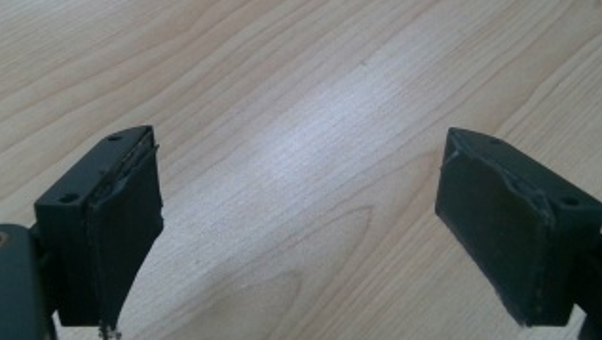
Question: Determine whether the spot at <395, 263> is located at a distance greater than 0.066 m from the camera.
Answer: Yep

Question: What distance is the spot at <323, 293> from the camera at?
Answer: 0.156 m

Question: What's the camera depth reading for the spot at <6, 63>?
Answer: 0.182 m

Question: If you measured straight from the spot at <395, 263> to the spot at <6, 63> with a ruler, what would you get?
Answer: 0.195 m

